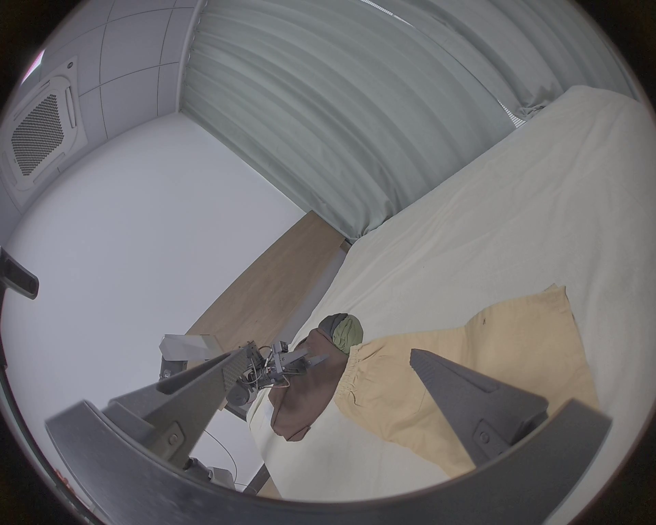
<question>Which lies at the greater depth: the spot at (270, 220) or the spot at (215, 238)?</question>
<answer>the spot at (270, 220)</answer>
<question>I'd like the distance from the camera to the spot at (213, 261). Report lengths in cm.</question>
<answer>100.0 centimeters</answer>
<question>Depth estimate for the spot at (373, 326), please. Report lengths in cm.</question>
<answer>52.2 centimeters</answer>
